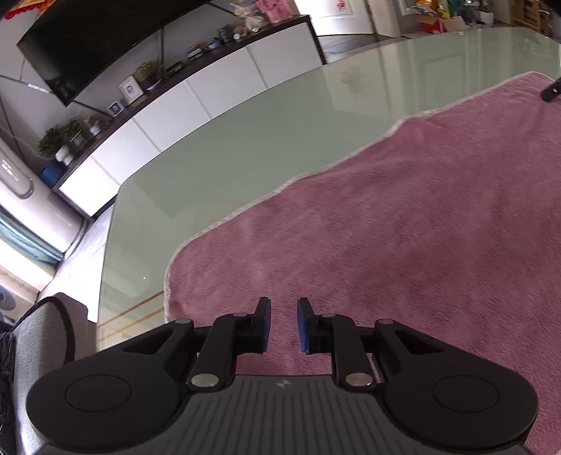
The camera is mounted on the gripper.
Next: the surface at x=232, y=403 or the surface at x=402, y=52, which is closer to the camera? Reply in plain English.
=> Closer: the surface at x=232, y=403
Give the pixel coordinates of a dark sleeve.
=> This photo doesn't show any dark sleeve.
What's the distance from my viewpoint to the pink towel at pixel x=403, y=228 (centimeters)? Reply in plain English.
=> Maybe 19.5 cm.
